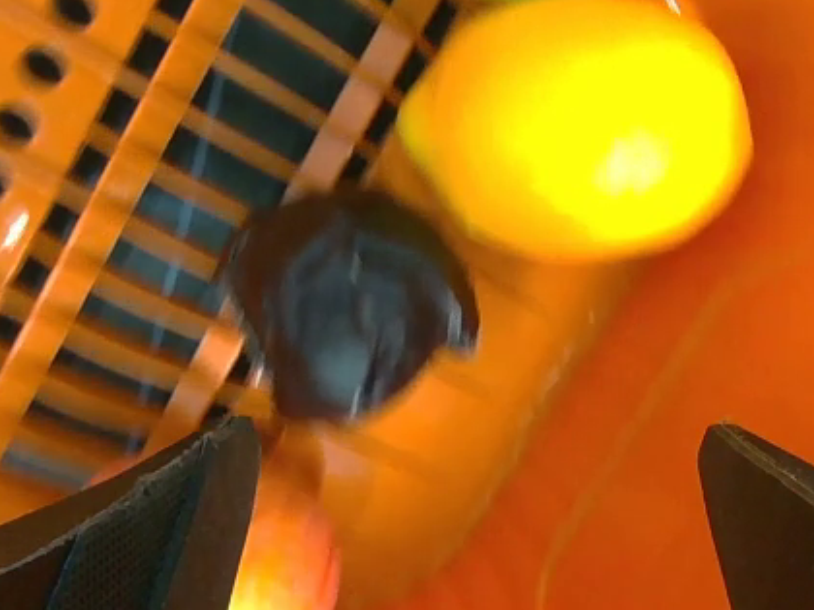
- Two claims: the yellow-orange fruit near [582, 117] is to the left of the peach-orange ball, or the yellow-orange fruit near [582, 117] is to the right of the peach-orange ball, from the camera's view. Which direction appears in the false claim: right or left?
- left
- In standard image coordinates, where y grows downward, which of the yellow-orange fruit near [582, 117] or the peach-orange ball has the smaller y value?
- the yellow-orange fruit
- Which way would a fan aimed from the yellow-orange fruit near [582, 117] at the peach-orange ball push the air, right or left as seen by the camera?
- left
